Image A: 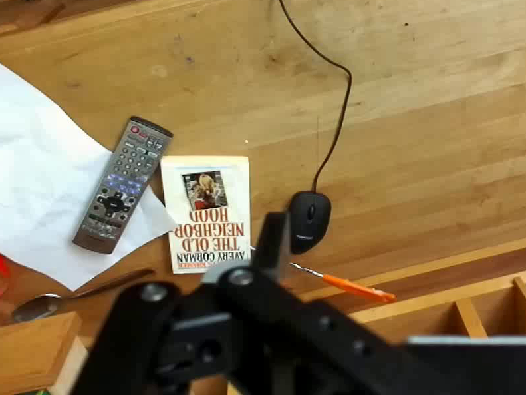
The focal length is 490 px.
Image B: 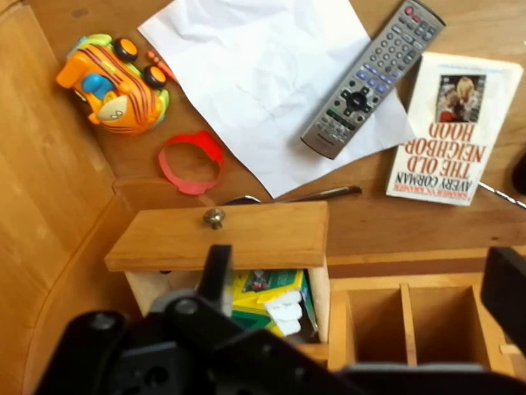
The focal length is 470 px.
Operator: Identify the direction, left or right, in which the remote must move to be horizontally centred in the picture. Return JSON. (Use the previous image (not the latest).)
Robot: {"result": "right"}
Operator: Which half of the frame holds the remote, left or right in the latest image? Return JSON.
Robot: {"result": "right"}
